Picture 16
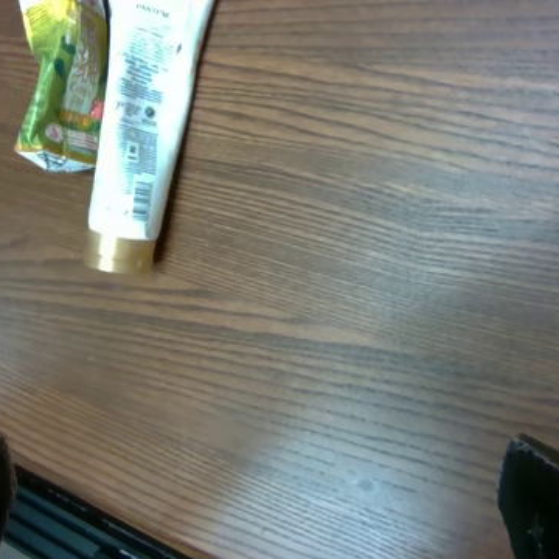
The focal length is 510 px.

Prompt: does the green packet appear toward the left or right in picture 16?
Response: Left

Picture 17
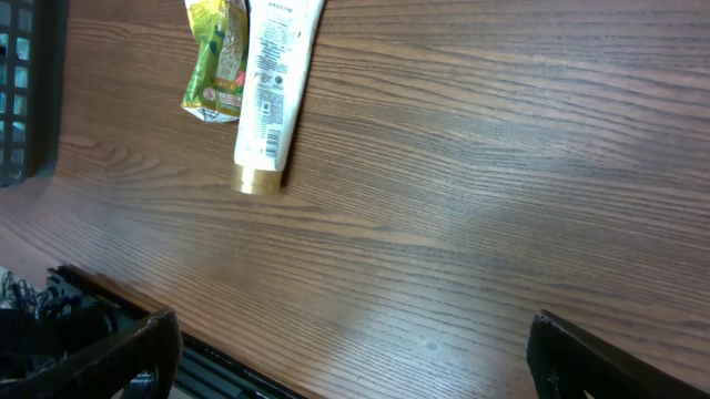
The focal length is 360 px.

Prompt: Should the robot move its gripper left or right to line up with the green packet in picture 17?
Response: Left

